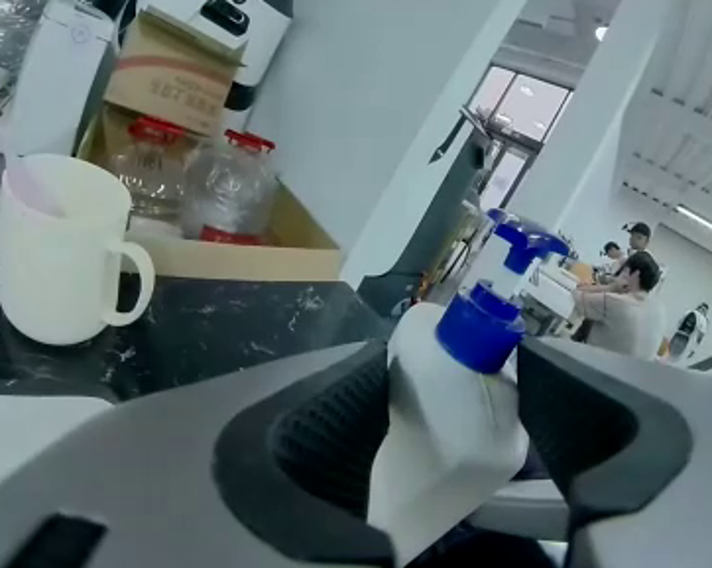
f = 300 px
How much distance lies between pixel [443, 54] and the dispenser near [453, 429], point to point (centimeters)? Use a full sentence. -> The distance from pixel [443, 54] to the dispenser near [453, 429] is 75.1 centimeters.
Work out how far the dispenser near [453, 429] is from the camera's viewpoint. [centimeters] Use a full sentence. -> From the lens, the dispenser near [453, 429] is about 11.0 centimeters away.
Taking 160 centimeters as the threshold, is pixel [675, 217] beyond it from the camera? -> Yes
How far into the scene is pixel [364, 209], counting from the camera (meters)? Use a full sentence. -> From where the picture was taken, pixel [364, 209] is about 0.711 meters away.
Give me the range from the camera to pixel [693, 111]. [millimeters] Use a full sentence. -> The camera sees pixel [693, 111] at a depth of 1234 millimeters.
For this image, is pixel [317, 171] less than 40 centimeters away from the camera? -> No
